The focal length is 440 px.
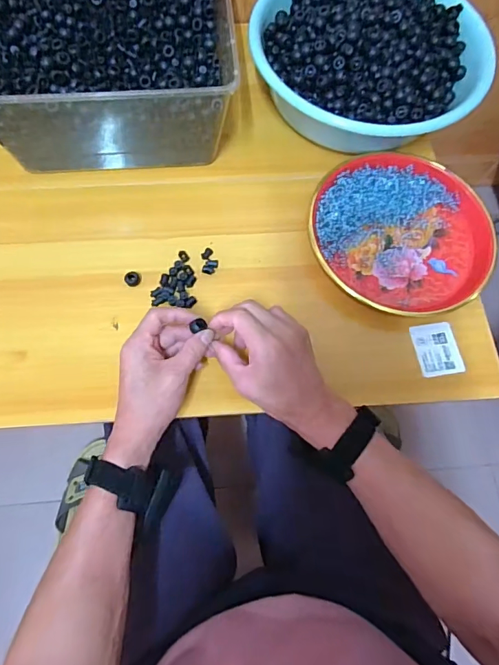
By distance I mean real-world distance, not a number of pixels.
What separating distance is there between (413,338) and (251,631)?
1.081ft

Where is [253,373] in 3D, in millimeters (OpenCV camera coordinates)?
(3, 36, 419)

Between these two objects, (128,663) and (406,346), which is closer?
(128,663)

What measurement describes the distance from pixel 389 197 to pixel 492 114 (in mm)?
506

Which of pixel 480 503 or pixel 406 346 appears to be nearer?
pixel 406 346

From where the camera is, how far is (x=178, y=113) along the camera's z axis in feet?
1.530

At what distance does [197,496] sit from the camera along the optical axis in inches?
19.99

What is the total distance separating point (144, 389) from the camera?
409mm

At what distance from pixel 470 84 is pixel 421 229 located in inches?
7.09

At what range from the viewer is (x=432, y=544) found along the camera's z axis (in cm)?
38.3

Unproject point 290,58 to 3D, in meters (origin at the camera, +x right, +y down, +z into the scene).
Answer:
(0.049, -0.331, 0.511)

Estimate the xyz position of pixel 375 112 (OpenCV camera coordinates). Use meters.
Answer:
(0.146, -0.257, 0.506)

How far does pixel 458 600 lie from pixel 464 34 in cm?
60.7

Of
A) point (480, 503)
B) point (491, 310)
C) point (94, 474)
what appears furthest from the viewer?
point (491, 310)

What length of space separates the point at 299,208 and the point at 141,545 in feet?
1.361

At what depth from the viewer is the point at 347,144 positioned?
1.858 feet

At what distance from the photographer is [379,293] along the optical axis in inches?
20.62

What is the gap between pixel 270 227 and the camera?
53.7 cm

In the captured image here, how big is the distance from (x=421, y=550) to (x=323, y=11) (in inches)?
23.02

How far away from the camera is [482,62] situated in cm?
52.4

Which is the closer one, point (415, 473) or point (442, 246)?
point (415, 473)

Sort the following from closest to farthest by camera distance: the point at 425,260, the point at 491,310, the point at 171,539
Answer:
the point at 171,539, the point at 425,260, the point at 491,310

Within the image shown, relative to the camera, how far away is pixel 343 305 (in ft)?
1.692
